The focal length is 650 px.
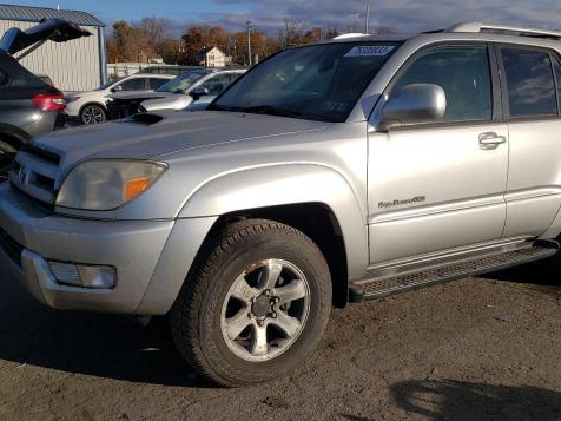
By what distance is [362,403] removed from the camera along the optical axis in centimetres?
313

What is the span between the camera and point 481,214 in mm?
4027

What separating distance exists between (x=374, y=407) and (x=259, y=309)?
740mm

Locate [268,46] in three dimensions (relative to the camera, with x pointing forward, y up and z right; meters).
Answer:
(59.66, 15.01, -1.11)

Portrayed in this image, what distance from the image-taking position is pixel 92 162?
3096mm

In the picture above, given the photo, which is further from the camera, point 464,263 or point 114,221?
point 464,263

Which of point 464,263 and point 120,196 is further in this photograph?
point 464,263

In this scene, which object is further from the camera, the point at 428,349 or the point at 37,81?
the point at 37,81

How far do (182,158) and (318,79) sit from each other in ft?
4.69

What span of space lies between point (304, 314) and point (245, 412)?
1.97 feet

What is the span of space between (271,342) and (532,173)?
85.2 inches

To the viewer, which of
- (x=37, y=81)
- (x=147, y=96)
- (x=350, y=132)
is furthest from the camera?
(x=147, y=96)

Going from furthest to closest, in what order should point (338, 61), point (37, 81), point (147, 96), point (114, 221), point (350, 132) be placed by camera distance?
point (147, 96), point (37, 81), point (338, 61), point (350, 132), point (114, 221)

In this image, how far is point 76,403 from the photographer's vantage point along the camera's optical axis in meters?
3.16

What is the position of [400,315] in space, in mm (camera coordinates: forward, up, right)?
(4328, -710, 810)

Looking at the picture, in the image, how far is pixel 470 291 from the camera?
15.8ft

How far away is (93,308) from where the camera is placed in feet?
9.91

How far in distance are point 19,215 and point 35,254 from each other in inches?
11.8

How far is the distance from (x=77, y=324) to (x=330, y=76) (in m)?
2.23

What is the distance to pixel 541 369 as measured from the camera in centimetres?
351

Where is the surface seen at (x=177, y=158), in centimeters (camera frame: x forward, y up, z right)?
(304, 24, -48)

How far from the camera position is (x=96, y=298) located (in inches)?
117

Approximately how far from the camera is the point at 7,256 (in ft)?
11.3
